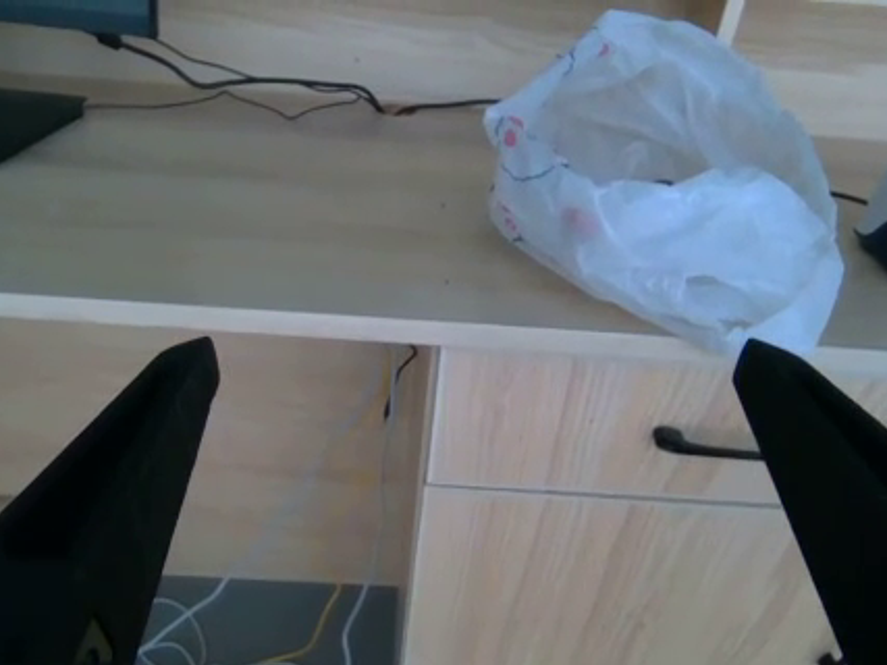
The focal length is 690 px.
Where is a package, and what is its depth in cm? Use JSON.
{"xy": [696, 248], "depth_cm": 40.0}
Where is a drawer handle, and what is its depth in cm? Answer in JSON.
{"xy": [669, 439], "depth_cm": 49.4}
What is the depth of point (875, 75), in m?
0.806
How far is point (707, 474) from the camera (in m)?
0.533
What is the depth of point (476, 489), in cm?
53.9
